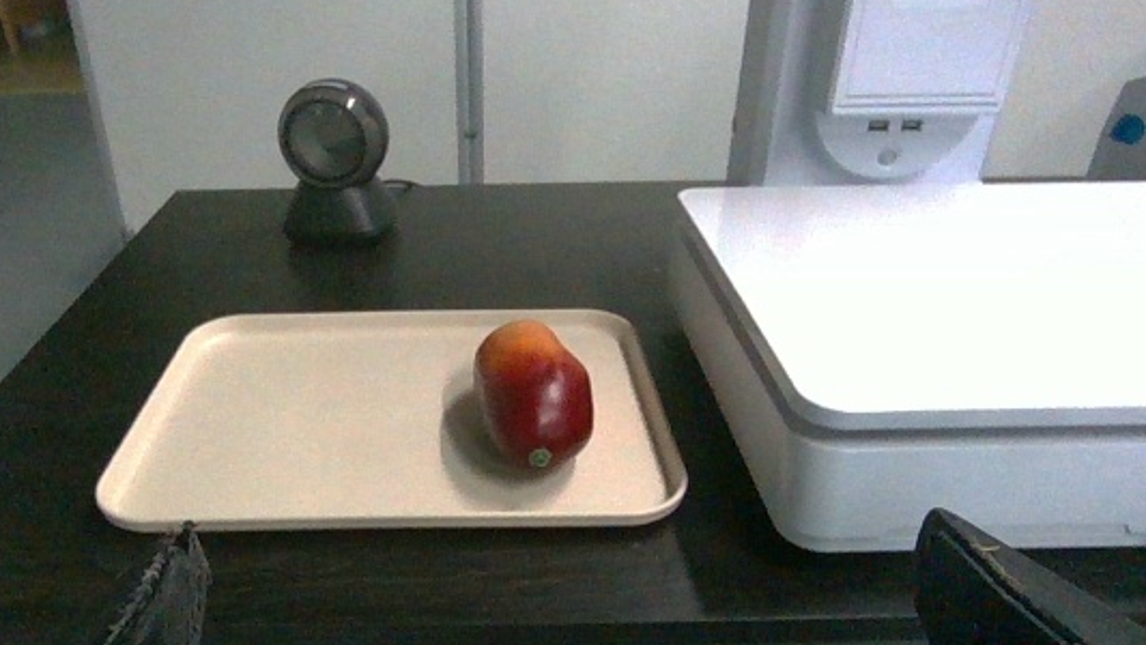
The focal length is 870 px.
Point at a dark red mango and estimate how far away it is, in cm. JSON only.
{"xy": [532, 396], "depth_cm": 43.6}
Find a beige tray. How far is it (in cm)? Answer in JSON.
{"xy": [308, 428], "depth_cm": 50.2}
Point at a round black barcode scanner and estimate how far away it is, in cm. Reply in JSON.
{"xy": [336, 160], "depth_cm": 72.7}
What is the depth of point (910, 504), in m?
0.368
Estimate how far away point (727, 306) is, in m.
0.463
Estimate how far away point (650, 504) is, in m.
0.434
